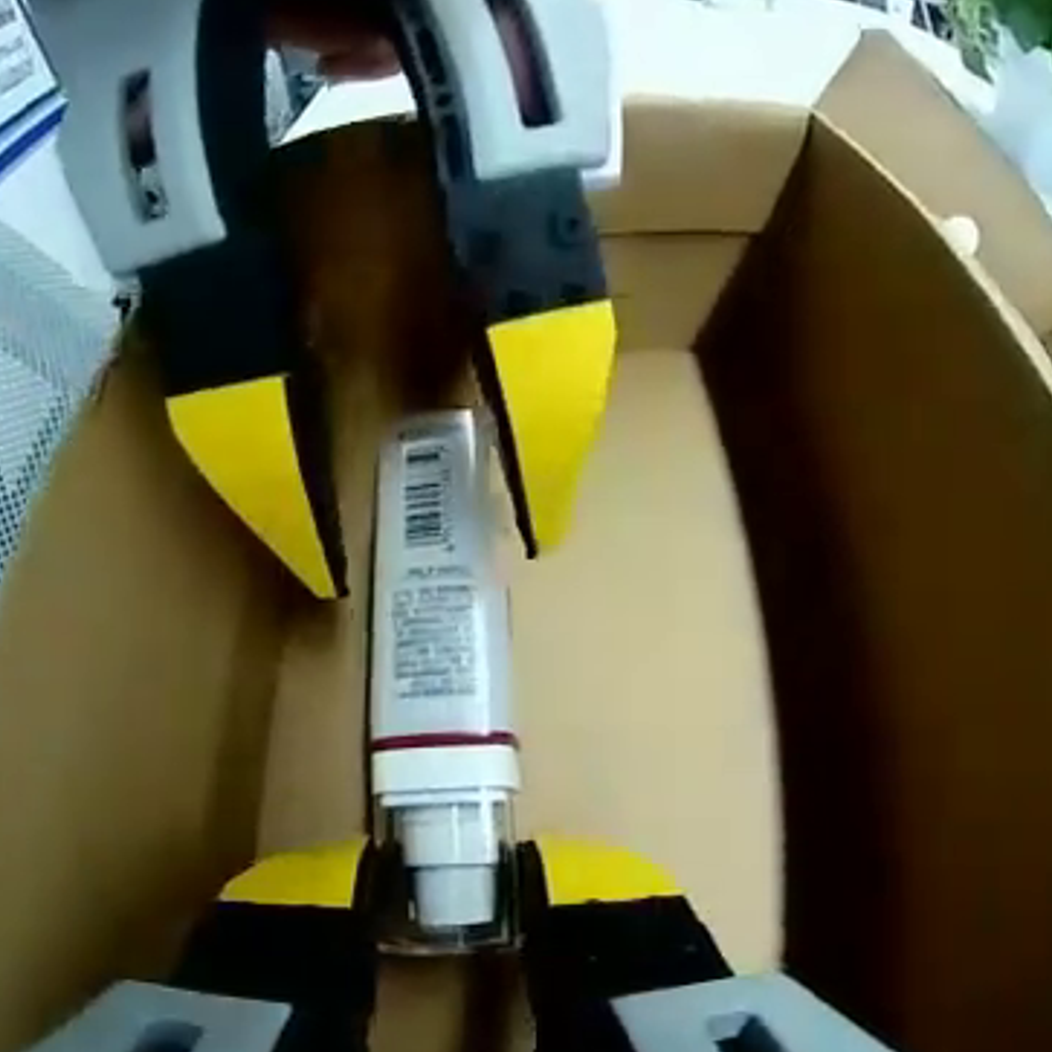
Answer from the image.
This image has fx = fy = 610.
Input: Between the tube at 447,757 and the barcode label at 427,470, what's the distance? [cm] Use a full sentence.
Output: The distance separating the tube at 447,757 and the barcode label at 427,470 is roughly 6.9 cm.
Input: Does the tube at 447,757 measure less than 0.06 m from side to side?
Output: Yes.
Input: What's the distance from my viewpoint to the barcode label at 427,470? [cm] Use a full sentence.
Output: Relative to the camera, the barcode label at 427,470 sits at a depth of 14.5 cm.
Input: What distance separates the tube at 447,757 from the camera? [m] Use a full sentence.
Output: The tube at 447,757 sits 0.112 m from the camera.
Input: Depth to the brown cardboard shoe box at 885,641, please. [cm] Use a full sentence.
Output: The brown cardboard shoe box at 885,641 sits 10.2 cm from the camera.
